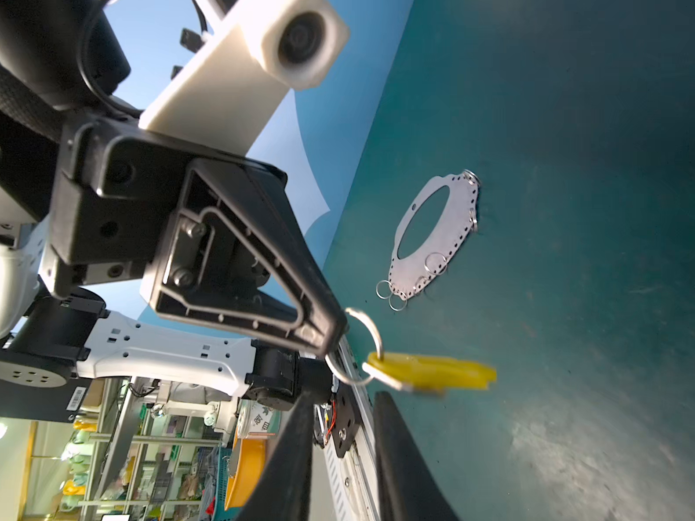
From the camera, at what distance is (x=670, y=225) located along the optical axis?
0.536 feet

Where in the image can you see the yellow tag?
[431,370]

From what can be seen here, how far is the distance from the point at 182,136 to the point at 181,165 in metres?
0.012

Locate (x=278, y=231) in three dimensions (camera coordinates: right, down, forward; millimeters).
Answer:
(-26, -11, 109)

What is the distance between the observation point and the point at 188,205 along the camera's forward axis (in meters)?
0.112

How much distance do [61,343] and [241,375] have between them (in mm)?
198

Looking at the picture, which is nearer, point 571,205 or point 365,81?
point 571,205

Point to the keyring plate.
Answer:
(459, 215)

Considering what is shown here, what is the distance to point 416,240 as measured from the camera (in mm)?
384

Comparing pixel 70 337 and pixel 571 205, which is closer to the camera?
pixel 571 205

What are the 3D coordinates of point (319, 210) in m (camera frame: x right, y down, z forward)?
(-0.069, -0.117, 0.711)

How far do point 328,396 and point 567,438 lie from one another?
339mm

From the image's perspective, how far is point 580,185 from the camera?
0.687 feet

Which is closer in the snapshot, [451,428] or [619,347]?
[619,347]

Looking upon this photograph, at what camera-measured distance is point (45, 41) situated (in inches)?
4.42

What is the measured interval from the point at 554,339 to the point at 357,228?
1.341 feet

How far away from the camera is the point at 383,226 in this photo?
476 millimetres

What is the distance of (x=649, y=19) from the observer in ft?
0.616

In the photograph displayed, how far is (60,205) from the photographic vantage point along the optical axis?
0.100 metres
